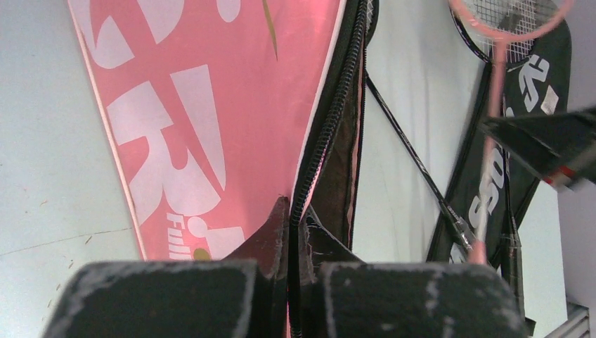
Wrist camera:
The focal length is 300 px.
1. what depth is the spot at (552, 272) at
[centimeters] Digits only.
55.4
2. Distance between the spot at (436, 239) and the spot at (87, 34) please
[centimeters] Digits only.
42.0
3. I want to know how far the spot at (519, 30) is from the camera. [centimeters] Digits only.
47.3
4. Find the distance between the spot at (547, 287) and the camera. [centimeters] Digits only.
54.2
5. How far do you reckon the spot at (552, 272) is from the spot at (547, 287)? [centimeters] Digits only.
3.3
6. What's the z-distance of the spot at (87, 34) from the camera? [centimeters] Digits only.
21.6
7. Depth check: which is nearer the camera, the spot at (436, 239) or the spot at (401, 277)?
spot at (401, 277)
